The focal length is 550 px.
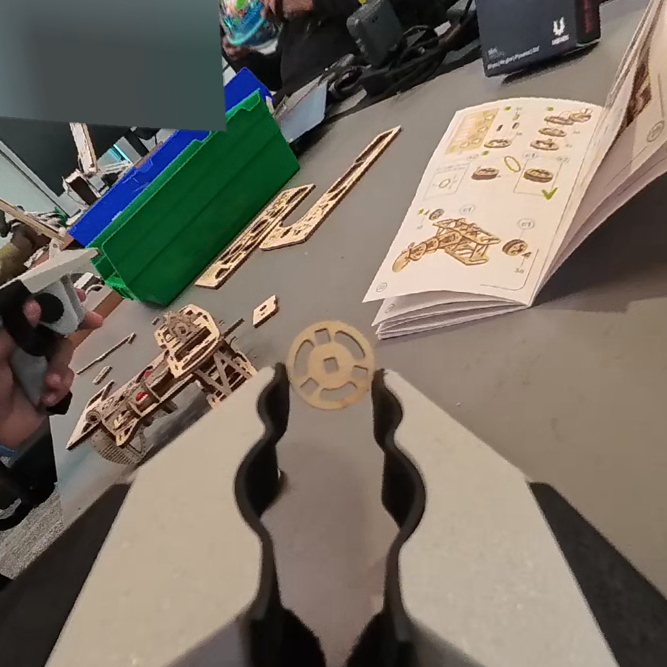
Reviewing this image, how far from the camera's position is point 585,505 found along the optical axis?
6.24 inches

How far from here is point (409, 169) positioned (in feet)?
1.630

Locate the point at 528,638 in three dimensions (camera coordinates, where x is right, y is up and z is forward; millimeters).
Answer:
(25, -38, 63)

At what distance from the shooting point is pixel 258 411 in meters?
0.112

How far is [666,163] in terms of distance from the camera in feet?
0.619

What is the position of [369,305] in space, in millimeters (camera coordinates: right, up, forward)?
(24, 14, 355)

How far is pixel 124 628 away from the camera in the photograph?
0.064m

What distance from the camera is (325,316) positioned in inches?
15.18

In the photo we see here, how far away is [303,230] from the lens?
1.823ft

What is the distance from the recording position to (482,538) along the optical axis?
0.079 metres

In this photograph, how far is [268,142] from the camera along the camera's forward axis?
76.1 cm
